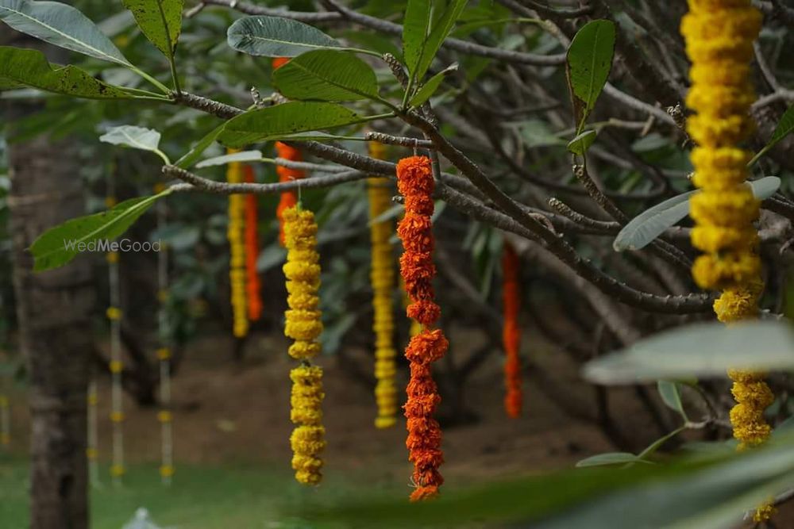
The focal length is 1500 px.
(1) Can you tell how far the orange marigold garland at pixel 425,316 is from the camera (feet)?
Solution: In this image, the depth of the orange marigold garland at pixel 425,316 is roughly 7.8 ft.
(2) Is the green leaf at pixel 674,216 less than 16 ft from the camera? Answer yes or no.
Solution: Yes.
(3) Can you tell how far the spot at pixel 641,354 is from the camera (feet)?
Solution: From the viewpoint of this photo, the spot at pixel 641,354 is 5.0 ft away.
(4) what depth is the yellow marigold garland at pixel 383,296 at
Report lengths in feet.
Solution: The distance from the camera to the yellow marigold garland at pixel 383,296 comes out to 12.4 ft.
